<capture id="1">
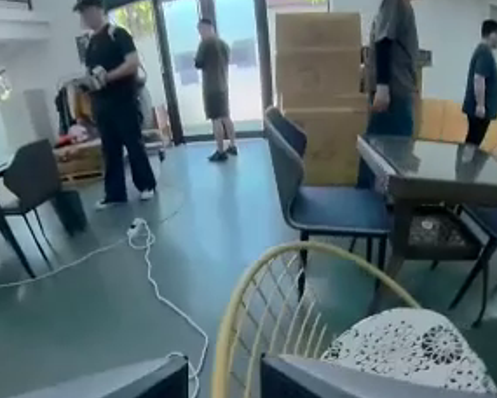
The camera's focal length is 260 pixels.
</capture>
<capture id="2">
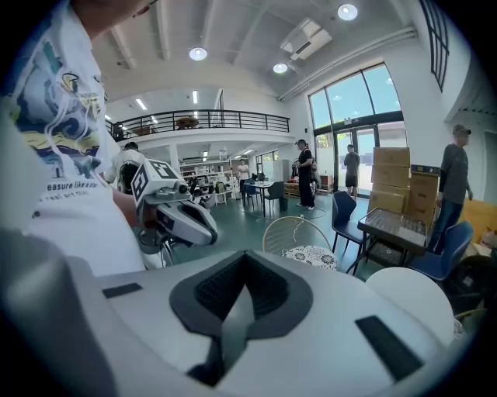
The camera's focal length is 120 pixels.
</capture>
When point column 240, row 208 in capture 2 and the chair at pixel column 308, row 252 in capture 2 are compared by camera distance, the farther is point column 240, row 208 in capture 2.
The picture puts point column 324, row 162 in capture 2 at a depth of 4.30 m.
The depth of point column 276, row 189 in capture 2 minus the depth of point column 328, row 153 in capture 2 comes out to -1.38 m.
